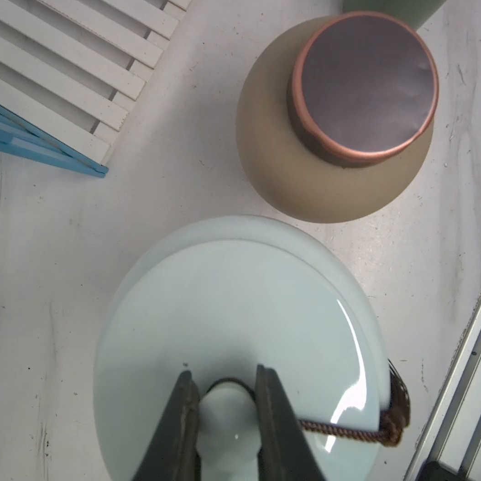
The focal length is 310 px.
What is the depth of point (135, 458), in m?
0.095
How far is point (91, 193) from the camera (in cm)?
28.4
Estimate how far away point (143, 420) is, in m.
0.095
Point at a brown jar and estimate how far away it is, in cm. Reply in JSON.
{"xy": [340, 91], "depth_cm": 14.7}
